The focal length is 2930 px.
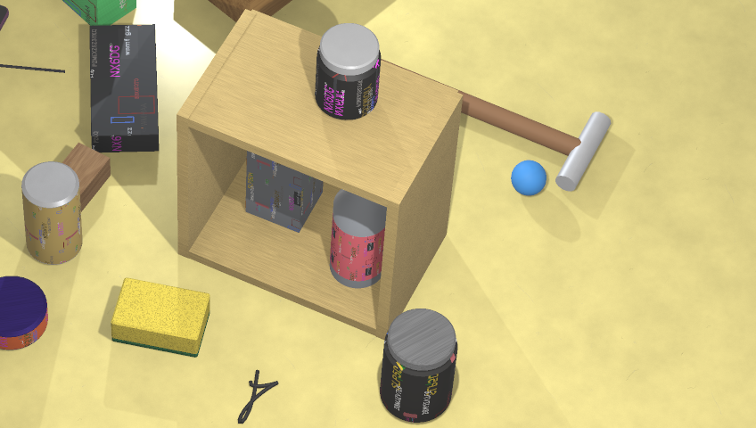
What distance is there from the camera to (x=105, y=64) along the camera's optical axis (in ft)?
11.760

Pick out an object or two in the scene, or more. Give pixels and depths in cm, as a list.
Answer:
- jar [348, 71]: 318.3 cm

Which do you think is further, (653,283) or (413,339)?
(653,283)

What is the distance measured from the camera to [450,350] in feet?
10.691

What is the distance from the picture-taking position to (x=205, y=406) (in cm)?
334.4

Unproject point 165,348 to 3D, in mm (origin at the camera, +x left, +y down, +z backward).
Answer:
(245, 154, -3377)

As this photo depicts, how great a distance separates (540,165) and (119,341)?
0.553 meters

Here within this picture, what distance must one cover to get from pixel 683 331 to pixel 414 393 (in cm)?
35.6

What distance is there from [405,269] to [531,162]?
10.19 inches

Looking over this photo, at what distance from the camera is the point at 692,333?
135.27 inches

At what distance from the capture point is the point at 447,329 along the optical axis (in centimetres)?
327.4

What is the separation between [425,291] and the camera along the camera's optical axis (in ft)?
11.326

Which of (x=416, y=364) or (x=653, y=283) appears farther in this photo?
(x=653, y=283)

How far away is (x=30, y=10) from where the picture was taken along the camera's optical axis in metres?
3.672

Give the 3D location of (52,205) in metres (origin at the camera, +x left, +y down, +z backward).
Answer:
(0.372, -0.010, -3.351)

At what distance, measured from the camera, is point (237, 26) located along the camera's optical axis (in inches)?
130.94

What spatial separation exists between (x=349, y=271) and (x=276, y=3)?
436mm
